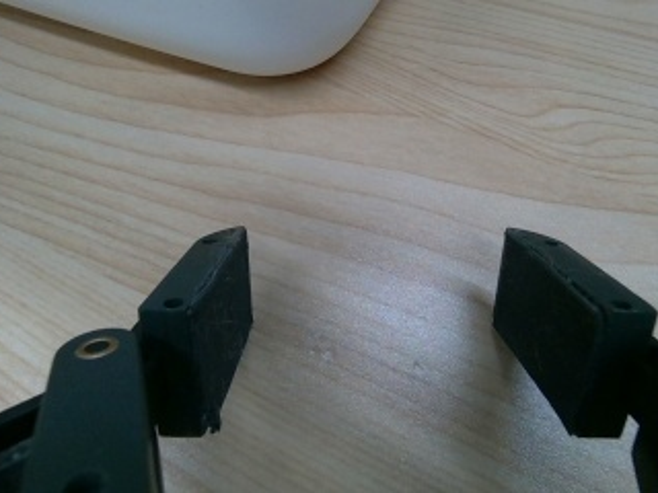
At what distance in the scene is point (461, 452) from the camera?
0.300 ft

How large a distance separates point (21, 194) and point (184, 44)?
63 millimetres

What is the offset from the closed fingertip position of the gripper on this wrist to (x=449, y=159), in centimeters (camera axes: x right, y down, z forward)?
(2.4, -3.2, 1.7)

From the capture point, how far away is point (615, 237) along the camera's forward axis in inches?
4.56

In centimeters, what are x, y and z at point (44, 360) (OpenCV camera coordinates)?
(-6.5, 2.6, 10.3)

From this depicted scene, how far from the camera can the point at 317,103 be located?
141mm

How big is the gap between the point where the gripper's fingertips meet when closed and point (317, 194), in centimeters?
2.8

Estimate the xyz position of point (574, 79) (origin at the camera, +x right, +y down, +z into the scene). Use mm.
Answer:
(81, -55, 145)

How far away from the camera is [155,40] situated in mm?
136

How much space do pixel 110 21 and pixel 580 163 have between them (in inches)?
5.81

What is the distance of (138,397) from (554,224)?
0.358ft

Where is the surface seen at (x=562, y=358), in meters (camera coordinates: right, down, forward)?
(0.036, 0.017, 0.067)

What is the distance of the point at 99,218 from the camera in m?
0.121

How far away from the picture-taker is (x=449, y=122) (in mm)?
136

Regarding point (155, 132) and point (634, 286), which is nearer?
point (634, 286)

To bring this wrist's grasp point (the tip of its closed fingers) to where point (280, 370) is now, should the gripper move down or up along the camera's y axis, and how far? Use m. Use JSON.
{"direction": "down", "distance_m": 0.021}

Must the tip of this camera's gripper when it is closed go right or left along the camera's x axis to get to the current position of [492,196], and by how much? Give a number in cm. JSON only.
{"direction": "right", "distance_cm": 3.4}

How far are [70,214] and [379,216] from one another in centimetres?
8.3

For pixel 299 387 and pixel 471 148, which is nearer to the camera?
pixel 299 387

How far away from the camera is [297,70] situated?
135mm

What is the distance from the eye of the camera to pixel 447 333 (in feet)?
0.341

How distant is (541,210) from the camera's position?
12.0 centimetres

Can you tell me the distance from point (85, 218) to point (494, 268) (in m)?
0.109

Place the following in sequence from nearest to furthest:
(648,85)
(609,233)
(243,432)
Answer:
(243,432), (609,233), (648,85)

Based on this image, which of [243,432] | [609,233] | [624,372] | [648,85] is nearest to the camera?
[624,372]

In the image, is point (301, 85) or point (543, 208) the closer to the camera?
point (543, 208)

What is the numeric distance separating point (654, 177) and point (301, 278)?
105 millimetres
